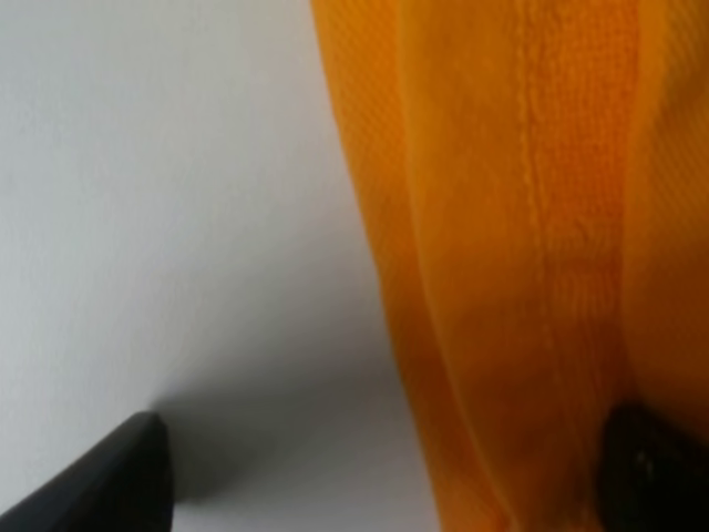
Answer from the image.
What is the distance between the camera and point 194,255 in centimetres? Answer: Estimated at 11.5 centimeters.
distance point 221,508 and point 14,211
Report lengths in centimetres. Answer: Estimated: 6.4 centimeters.
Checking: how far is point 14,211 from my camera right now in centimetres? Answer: I'd say 11.2 centimeters.
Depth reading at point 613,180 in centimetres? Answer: Roughly 10.8 centimeters from the viewpoint.
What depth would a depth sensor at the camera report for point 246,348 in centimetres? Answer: Maybe 12.0 centimeters.
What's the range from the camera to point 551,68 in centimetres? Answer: Somewhere near 10.4 centimeters.
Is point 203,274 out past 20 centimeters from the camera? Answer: no
